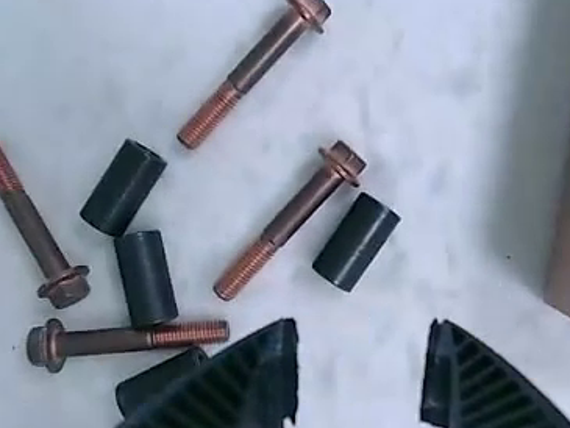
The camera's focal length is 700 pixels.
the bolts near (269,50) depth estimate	10 inches
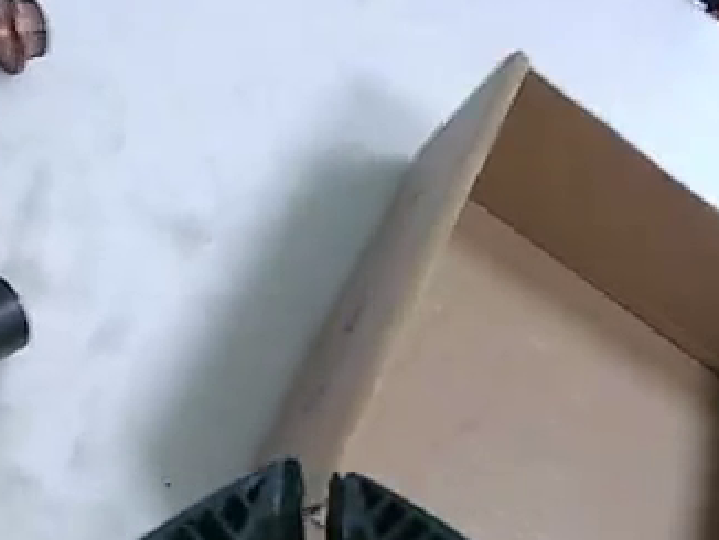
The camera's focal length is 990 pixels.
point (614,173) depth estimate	13 inches
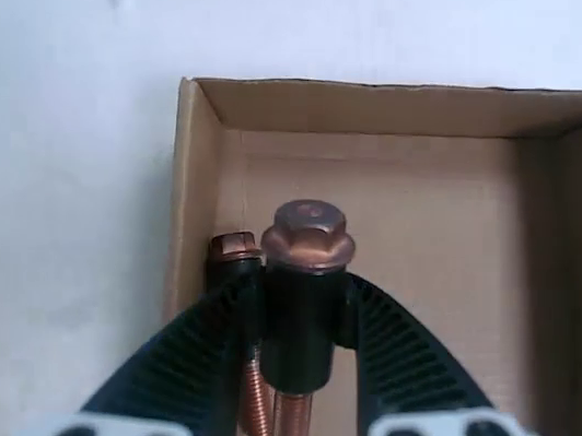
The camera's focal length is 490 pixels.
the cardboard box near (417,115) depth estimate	7 inches
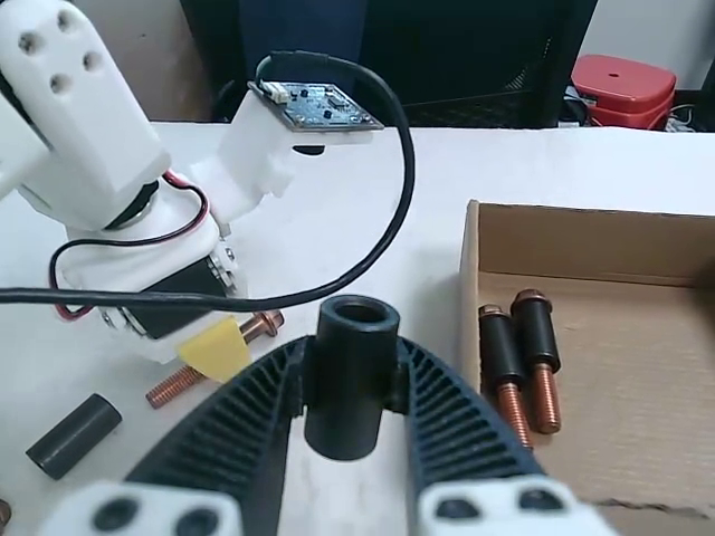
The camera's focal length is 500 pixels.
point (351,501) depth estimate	8 inches
